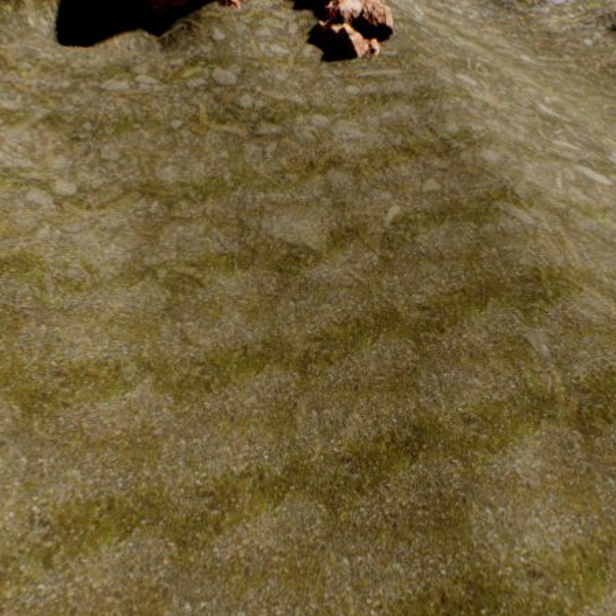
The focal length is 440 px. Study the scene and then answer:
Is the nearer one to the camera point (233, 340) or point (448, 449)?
point (448, 449)

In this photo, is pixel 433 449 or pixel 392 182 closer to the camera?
pixel 433 449

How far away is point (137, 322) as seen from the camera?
1189 centimetres

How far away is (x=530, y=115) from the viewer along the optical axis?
57.7 feet

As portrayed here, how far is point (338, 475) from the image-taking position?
31.5ft

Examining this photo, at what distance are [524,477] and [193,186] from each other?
12.6m

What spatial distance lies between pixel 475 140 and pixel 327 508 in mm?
12948

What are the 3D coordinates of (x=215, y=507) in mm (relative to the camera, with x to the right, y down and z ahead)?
(-1877, 4147, 9390)

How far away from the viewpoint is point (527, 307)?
11193 millimetres

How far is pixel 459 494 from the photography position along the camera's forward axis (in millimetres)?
8903

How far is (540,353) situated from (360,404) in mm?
4733

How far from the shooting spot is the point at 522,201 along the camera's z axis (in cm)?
1328

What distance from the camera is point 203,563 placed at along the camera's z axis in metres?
8.80

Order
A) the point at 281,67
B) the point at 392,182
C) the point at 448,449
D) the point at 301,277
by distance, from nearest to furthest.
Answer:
the point at 448,449
the point at 301,277
the point at 392,182
the point at 281,67

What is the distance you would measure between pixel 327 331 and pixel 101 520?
632 centimetres

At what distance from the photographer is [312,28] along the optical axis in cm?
1972

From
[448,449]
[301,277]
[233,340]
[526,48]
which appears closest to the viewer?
[448,449]

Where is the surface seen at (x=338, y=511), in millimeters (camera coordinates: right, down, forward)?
(678, 4259, 9189)

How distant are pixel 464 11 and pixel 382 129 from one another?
25.1m

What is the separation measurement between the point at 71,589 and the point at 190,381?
4.44 m

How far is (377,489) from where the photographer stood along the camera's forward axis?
9.34m

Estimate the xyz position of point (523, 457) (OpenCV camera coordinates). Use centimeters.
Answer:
(482, 335, 937)

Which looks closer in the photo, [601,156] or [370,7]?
[601,156]
